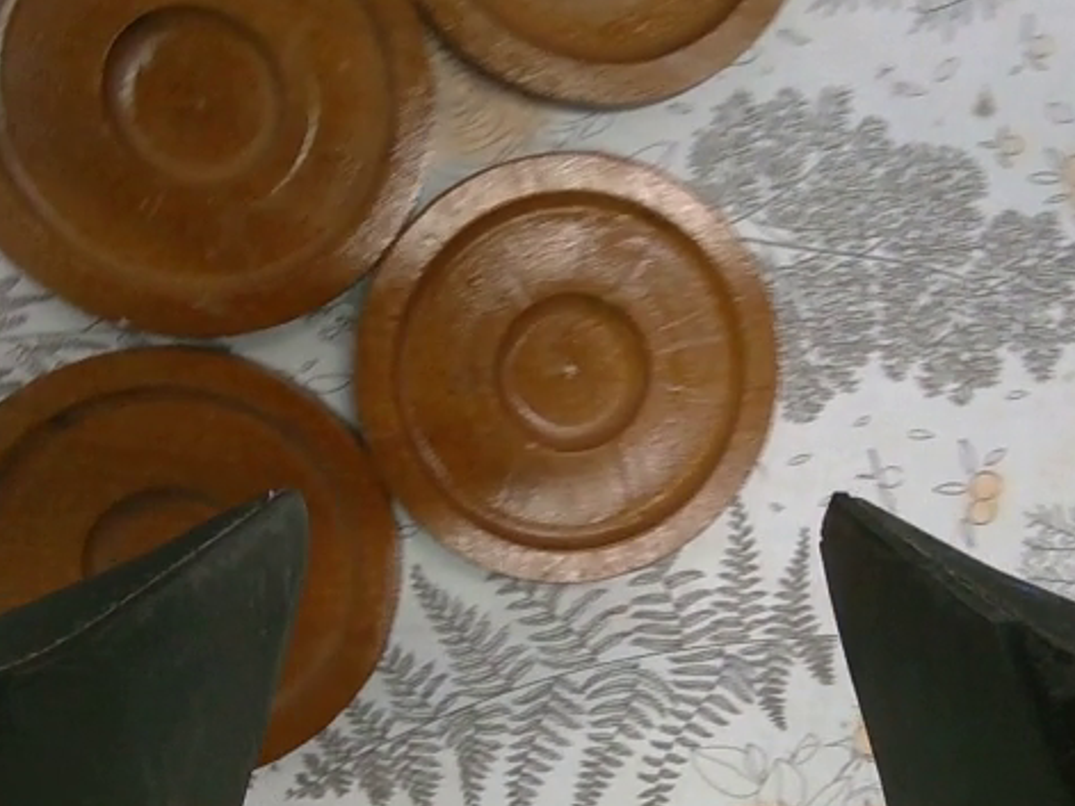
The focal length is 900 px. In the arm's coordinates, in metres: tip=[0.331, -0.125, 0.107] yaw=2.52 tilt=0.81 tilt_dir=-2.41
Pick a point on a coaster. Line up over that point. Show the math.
Coaster: at (569, 361)
Spot straight below the gripper: (497, 446)
Gap right in the picture ≈ 0.019 m
Gap up in the picture ≈ 0.021 m
Picture right, in the arm's axes = (cos(yaw), sin(yaw)) = (cos(2.52), sin(2.52)) = (-0.813, 0.582)
Picture up, in the arm's axes = (-sin(yaw), cos(yaw)) = (-0.582, -0.813)
Move = gap right × picture right + gap up × picture up = 0.019 × (-0.813, 0.582) + 0.021 × (-0.582, -0.813) = (-0.028, -0.006) m
New position = tip + move = (0.331, -0.125) + (-0.028, -0.006) = (0.303, -0.131) m
Distance to move = √((-0.028)² + (-0.006)²) = 0.029 m
Lined up already (within 0.02 m)? 0.029 ≥ 0.02, so no
